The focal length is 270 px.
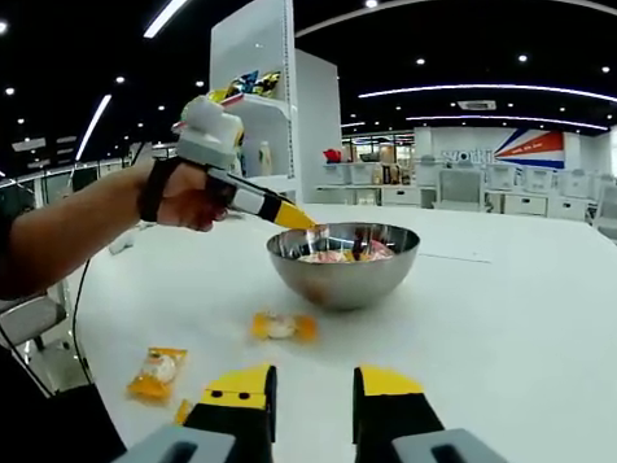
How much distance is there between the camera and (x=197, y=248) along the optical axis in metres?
0.711

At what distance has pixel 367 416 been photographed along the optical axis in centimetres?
6.9

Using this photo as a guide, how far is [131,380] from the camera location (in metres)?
0.205

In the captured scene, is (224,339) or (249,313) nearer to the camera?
(224,339)

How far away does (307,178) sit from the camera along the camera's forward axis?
3124 millimetres

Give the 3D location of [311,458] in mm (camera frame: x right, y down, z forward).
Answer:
(1, 153, 138)

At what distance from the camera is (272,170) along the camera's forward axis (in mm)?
1373

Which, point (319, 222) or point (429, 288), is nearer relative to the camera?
point (429, 288)

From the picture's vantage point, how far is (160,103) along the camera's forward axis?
14.819 feet

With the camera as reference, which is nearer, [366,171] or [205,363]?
[205,363]

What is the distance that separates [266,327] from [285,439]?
0.139 meters

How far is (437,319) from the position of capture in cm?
29.5

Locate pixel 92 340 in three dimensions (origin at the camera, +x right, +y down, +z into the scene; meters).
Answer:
(-0.295, 0.146, 0.264)

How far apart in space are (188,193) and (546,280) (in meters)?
0.559

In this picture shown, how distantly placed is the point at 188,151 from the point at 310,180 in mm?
2946

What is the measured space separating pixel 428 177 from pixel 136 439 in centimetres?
250.8

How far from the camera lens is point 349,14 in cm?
231.9

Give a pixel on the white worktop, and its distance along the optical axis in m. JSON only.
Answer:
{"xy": [535, 313], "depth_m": 0.255}
